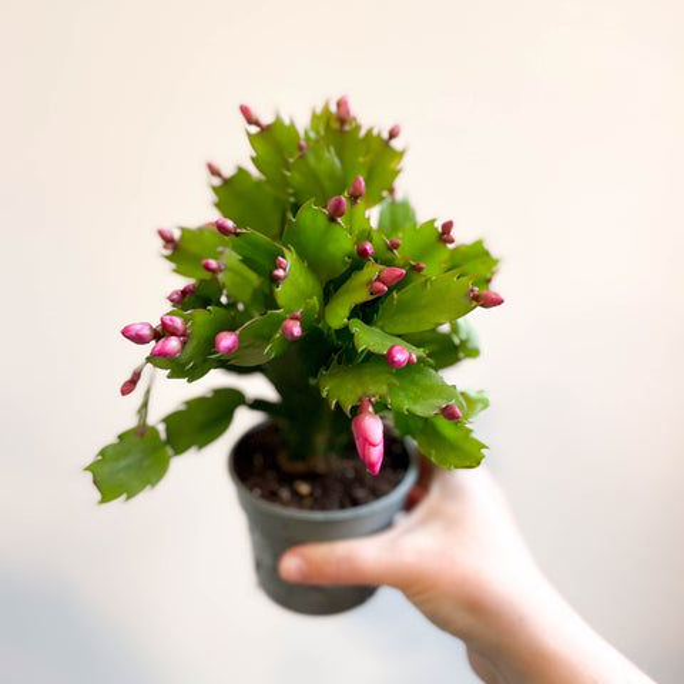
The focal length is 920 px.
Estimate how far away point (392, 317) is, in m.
0.375
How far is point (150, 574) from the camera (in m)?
0.552
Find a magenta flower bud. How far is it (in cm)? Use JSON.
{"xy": [368, 436], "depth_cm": 33.7}
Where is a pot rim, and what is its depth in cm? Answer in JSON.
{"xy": [327, 513], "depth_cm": 43.3}
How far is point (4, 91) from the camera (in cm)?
53.3
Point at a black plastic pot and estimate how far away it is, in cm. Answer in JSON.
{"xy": [314, 529], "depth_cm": 43.9}
